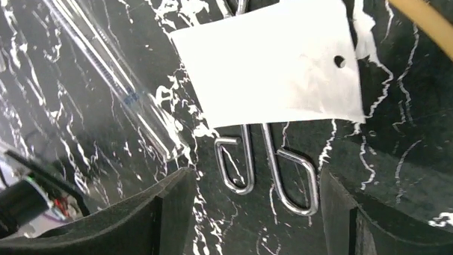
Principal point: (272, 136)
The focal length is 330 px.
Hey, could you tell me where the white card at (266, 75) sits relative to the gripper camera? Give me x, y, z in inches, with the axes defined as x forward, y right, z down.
[6.6, -0.1, -1.2]
